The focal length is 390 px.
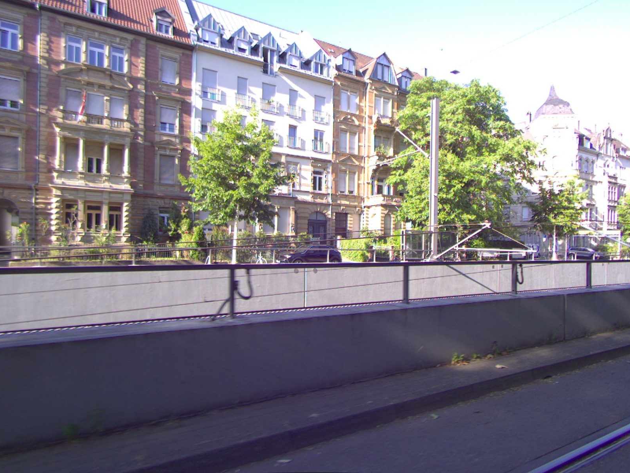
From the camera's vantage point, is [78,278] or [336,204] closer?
[78,278]

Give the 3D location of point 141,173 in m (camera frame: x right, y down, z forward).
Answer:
(-12.20, -4.25, 27.39)

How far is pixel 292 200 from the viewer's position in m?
33.5

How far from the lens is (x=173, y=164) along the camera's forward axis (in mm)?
28470

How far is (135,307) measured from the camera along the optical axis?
1000cm

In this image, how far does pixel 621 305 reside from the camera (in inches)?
261

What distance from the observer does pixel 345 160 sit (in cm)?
3616

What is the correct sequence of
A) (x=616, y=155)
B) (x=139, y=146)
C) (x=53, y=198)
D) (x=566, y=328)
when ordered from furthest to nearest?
(x=616, y=155) → (x=139, y=146) → (x=53, y=198) → (x=566, y=328)

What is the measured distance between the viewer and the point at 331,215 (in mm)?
35480

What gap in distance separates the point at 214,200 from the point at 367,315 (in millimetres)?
10495

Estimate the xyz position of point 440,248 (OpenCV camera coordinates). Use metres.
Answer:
(5.15, 0.46, 15.83)

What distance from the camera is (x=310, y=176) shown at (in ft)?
113

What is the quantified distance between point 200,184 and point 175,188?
10719 millimetres

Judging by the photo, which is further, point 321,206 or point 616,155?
point 616,155

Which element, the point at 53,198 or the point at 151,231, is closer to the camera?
the point at 53,198

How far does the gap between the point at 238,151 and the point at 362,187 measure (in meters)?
19.1

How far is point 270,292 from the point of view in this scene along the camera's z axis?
11.9 metres

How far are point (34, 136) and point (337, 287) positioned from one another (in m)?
22.6

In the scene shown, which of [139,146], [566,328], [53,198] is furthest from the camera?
[139,146]

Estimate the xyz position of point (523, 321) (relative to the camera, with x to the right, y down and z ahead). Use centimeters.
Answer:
(280, 110, 519)

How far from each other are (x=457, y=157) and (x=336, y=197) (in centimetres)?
1086

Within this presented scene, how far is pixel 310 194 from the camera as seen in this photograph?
34.3m

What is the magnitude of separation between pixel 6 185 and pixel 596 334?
29.2 m
